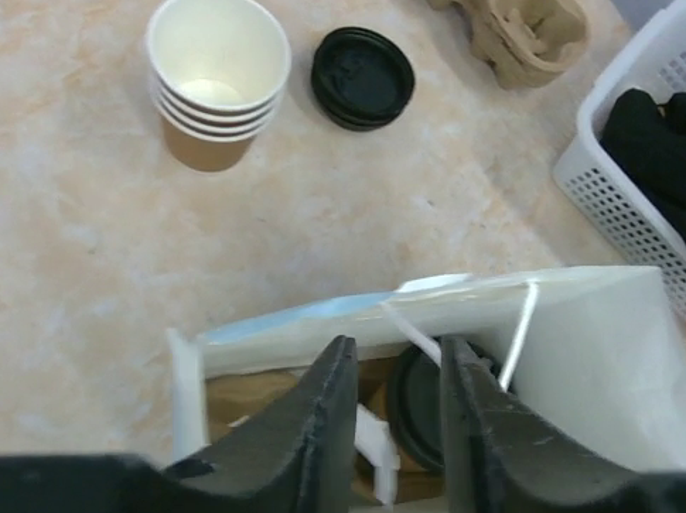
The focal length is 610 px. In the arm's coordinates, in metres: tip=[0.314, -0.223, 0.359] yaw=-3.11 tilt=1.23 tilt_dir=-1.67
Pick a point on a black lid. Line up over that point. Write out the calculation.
Black lid: pixel (364, 79)
Spot straight below the gripper: (237, 444)
Offset right in the picture: about 0.080 m
Offset up in the picture: about 0.315 m
Picture right, in the arm's axes = (cos(yaw), sin(yaw)) = (cos(-3.11), sin(-3.11)) = (-1.000, -0.032)
Picture up, in the arm's axes = (-sin(yaw), cos(yaw)) = (0.032, -1.000)
Move = offset right * picture right + offset up * picture up = 0.080 * (-1.000, -0.032) + 0.315 * (0.032, -1.000) = (-0.070, -0.318) m
Goal = tip + move = (0.314, -0.223) + (-0.070, -0.318) = (0.244, -0.541) m
Distance to move = sqrt((-0.070)^2 + (-0.318)^2) = 0.326 m
Already lined up (within 0.02 m)? 0.326 >= 0.02, so no
